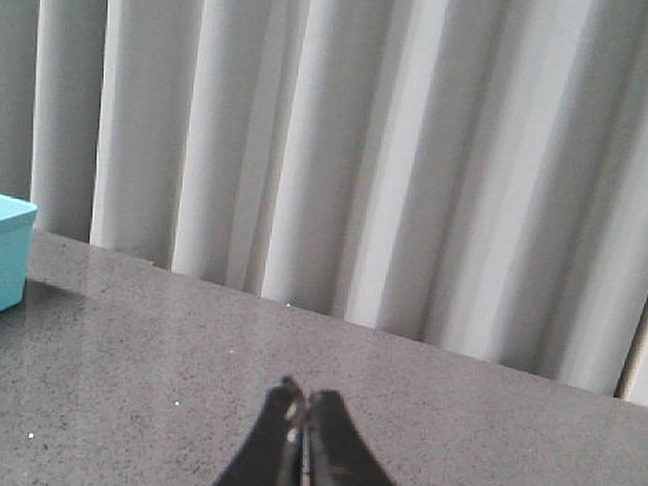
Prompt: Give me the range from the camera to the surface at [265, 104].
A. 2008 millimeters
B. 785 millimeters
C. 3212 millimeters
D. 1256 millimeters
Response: B. 785 millimeters

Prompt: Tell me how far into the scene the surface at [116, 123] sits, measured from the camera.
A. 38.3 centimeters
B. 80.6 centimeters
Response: B. 80.6 centimeters

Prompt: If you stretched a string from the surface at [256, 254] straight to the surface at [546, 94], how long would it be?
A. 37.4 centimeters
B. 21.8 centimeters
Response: A. 37.4 centimeters

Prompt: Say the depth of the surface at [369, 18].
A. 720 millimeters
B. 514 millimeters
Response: A. 720 millimeters

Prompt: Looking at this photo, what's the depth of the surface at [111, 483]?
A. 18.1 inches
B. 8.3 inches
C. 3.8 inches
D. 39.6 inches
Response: A. 18.1 inches

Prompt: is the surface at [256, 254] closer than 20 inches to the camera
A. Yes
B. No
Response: B. No

